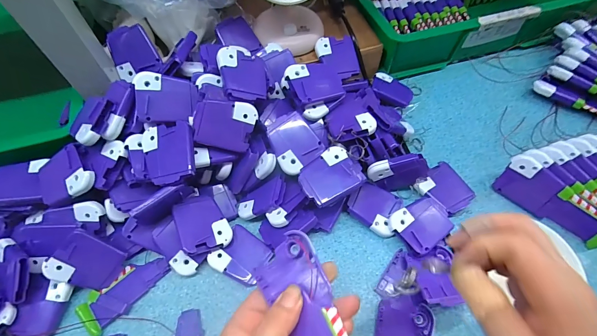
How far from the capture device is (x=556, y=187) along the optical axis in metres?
0.337

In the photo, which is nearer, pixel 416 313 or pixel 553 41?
pixel 416 313

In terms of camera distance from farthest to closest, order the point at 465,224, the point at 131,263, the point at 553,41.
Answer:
the point at 553,41 > the point at 131,263 > the point at 465,224

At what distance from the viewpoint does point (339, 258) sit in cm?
34.4

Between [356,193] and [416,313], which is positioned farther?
[356,193]

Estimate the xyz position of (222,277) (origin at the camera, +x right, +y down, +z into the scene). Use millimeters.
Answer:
(-82, 118, 334)

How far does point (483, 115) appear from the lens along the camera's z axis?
17.41 inches

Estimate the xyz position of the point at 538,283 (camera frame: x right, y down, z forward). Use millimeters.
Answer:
(133, 64, 170)

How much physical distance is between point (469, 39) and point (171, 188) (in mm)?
465

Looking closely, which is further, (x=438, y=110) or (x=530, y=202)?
(x=438, y=110)

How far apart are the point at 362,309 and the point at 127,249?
26.1 centimetres

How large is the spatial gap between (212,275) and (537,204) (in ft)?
1.238

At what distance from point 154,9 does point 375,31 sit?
11.71 inches

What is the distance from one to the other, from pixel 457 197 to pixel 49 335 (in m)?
0.454

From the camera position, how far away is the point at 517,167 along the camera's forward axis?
354mm

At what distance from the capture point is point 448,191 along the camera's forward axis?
365 millimetres

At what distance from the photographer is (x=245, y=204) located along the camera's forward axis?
36.3cm

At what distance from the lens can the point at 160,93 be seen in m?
0.324

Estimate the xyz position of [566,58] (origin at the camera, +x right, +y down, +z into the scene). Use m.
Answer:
(0.380, -0.155, 0.436)

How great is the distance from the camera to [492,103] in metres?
0.453

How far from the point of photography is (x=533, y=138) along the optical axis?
0.407 m

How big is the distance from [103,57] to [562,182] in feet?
1.715

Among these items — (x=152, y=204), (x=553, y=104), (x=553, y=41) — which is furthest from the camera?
(x=553, y=41)
